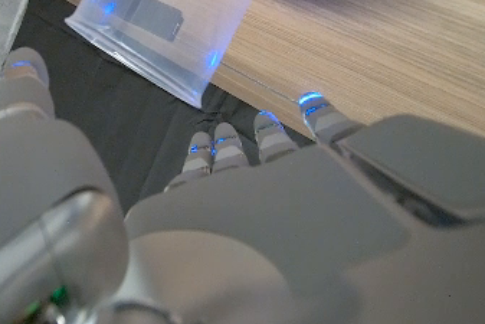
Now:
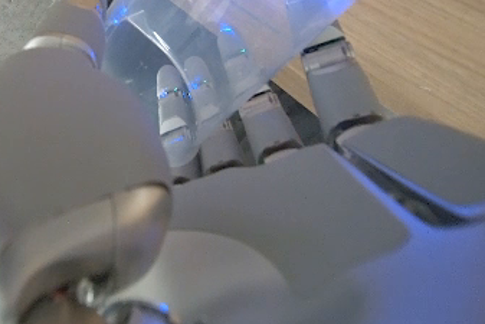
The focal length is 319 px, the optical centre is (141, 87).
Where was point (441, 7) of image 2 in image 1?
[301, 52]
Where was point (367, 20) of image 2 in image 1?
[266, 55]
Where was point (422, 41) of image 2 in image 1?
[300, 67]
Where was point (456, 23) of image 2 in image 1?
[312, 60]
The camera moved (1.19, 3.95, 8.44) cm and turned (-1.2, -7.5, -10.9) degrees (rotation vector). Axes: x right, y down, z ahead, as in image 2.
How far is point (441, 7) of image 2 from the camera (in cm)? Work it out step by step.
In image 1: (301, 52)
Lens distortion: small, but non-square pixels can throw off triangulation
Depth ≈ 18.8 cm
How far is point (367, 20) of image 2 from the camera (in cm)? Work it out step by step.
In image 1: (266, 55)
Lens distortion: small, but non-square pixels can throw off triangulation
Depth ≈ 25.3 cm
